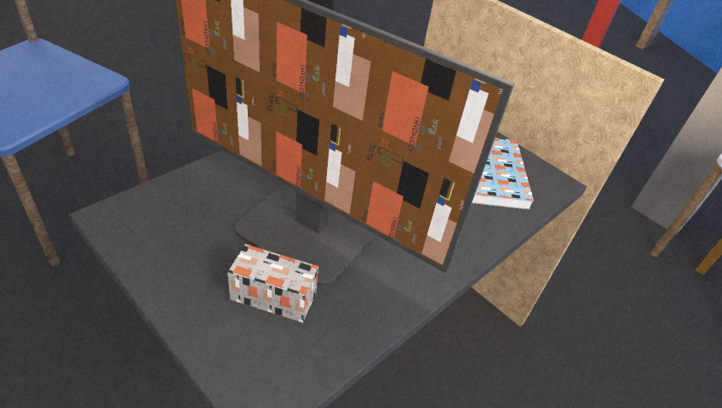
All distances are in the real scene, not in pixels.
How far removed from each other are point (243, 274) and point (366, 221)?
0.213 metres

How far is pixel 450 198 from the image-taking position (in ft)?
2.462

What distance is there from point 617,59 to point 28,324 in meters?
1.640

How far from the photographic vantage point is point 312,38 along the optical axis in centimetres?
72.9

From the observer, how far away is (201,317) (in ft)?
2.779

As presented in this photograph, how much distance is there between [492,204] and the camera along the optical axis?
1.117 m

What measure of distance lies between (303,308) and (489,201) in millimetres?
482

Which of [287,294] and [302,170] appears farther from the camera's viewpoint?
[302,170]

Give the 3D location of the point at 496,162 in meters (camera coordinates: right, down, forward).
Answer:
(0.300, -0.091, 1.182)

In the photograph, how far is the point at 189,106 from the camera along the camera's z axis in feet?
3.205

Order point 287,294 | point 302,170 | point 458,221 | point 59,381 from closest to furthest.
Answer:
1. point 458,221
2. point 287,294
3. point 302,170
4. point 59,381

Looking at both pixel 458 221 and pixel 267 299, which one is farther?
pixel 267 299

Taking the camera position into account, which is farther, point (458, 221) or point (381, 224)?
point (381, 224)

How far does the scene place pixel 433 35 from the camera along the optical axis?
4.699 ft

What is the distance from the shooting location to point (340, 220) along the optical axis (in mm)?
1021

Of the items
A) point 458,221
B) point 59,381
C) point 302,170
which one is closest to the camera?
point 458,221

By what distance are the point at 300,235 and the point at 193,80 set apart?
0.331 m

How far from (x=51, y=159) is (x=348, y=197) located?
1.582m

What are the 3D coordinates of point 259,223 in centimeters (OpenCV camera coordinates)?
(-18.9, 3.7, 99.1)

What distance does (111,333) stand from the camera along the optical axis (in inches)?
58.98

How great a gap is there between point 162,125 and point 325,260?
4.968ft

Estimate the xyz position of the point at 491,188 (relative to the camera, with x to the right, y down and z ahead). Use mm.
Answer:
(273, -33, 1117)

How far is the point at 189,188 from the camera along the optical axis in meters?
1.052
